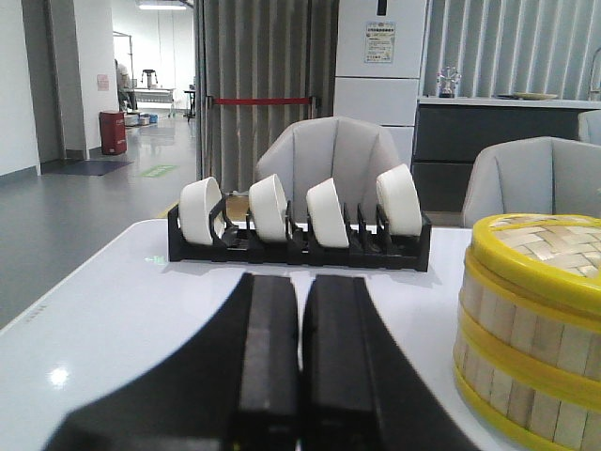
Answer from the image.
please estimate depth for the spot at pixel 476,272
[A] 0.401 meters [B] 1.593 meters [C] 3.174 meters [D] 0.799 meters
[A] 0.401 meters
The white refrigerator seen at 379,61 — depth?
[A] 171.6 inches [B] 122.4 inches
[B] 122.4 inches
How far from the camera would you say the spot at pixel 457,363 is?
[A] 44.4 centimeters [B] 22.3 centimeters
[A] 44.4 centimeters
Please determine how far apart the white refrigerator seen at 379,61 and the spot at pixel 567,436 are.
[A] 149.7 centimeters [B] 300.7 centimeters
[B] 300.7 centimeters
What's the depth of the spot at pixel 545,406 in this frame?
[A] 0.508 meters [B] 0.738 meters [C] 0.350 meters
[C] 0.350 meters
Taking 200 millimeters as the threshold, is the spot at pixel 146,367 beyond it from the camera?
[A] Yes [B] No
[A] Yes
